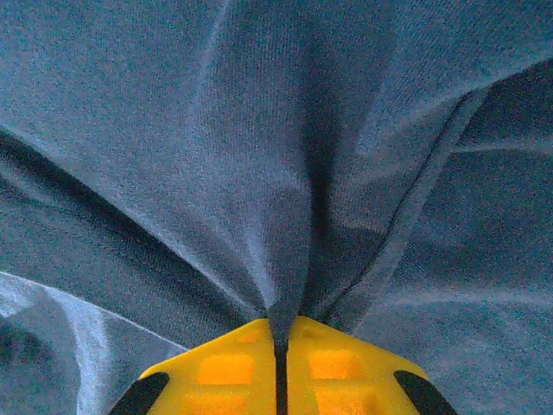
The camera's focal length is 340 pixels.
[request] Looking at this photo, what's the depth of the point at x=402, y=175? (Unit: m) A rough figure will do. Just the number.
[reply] 0.08
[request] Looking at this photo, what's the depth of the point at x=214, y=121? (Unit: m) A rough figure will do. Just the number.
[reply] 0.08
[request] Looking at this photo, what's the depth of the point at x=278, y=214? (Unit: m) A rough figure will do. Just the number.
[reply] 0.09
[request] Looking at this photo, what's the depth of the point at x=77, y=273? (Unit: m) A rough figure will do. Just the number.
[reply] 0.11
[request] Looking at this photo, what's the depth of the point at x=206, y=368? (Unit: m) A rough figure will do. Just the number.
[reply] 0.07
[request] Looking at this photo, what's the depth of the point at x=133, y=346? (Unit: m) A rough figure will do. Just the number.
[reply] 0.15
